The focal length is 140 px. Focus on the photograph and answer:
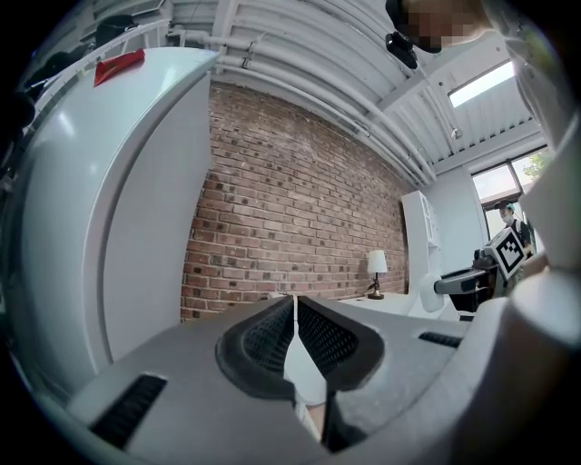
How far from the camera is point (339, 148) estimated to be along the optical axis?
122.5 centimetres

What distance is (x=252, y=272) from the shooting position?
701 millimetres

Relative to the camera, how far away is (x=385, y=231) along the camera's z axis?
4.235 ft

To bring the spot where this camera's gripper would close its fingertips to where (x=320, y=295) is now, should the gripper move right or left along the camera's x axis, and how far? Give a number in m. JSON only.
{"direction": "right", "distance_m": 0.174}

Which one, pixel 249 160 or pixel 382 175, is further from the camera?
pixel 382 175

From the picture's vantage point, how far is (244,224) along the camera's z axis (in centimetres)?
72.8

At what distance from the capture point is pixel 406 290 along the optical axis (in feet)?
4.361

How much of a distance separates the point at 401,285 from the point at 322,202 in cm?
139.3

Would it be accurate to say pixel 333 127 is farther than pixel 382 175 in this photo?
No

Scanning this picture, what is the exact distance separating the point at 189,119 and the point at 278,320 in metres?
0.490

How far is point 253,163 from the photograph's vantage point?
2.663ft

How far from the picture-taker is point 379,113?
101.5cm

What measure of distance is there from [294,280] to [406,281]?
1542 mm

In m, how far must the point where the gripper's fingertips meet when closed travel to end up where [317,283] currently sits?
0.808

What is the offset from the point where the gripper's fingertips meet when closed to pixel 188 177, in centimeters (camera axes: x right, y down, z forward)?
(-38.2, -24.5, 29.8)

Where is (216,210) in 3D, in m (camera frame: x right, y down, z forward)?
(-0.406, -0.110, 0.677)

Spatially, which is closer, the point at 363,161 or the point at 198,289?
the point at 198,289

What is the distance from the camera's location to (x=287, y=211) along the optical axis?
2.795 feet

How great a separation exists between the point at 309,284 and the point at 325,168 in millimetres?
910

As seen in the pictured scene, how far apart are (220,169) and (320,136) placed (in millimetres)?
973

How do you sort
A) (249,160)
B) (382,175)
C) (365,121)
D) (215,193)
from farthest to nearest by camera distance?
1. (382,175)
2. (365,121)
3. (249,160)
4. (215,193)

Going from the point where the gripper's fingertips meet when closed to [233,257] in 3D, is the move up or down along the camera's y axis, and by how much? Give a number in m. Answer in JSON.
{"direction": "down", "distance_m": 0.087}

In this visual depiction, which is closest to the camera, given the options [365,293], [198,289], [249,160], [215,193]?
[198,289]

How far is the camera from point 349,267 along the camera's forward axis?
0.989 meters

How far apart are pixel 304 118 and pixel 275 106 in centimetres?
29.9

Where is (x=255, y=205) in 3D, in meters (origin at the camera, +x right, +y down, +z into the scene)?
(-0.213, -0.145, 0.773)

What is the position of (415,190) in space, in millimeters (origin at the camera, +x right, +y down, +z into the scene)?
(2394, -787, 2084)
